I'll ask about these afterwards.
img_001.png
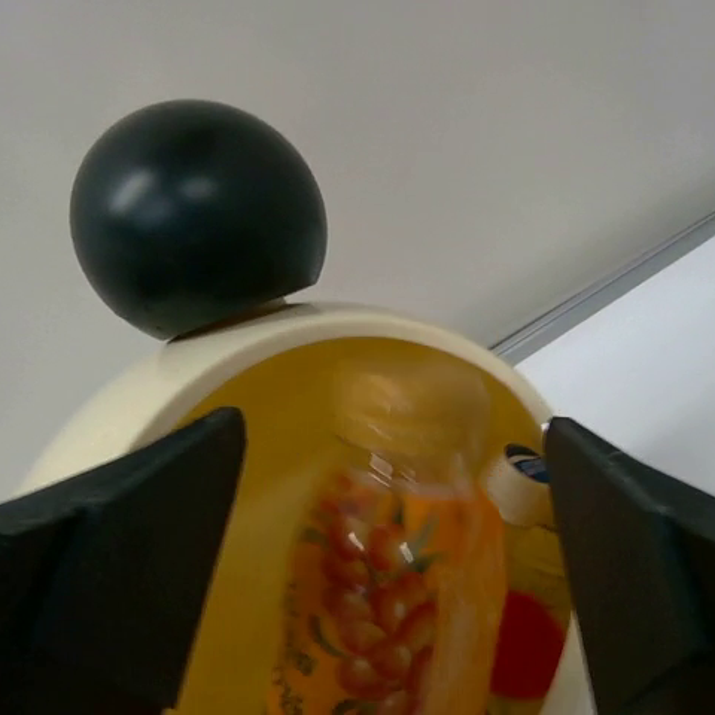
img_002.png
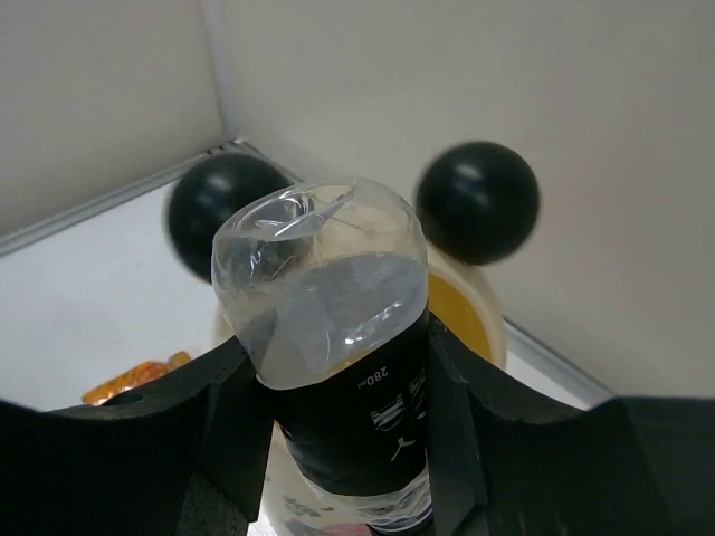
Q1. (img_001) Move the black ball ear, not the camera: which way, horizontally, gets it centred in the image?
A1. right

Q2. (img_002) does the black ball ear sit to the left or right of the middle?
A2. right

